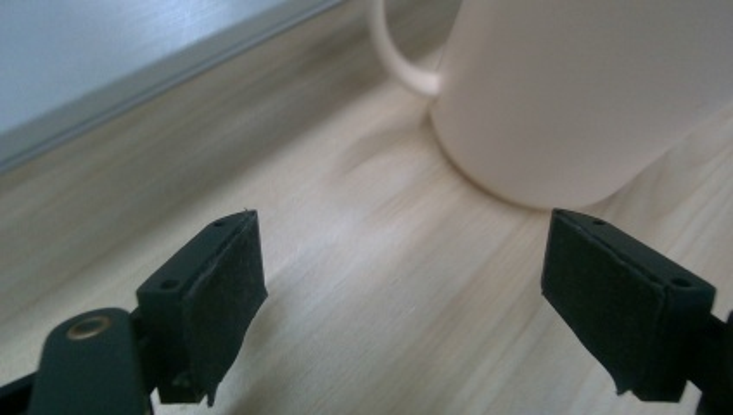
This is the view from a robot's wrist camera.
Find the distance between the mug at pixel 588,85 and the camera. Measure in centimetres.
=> roughly 9.1 centimetres
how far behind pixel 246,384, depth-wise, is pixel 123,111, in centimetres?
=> roughly 3.5 centimetres
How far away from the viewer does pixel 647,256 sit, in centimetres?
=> roughly 7.1 centimetres
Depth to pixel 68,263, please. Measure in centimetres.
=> roughly 11.1 centimetres
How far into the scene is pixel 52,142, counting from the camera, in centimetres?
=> roughly 12.5 centimetres
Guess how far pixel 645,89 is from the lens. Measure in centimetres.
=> roughly 8.7 centimetres
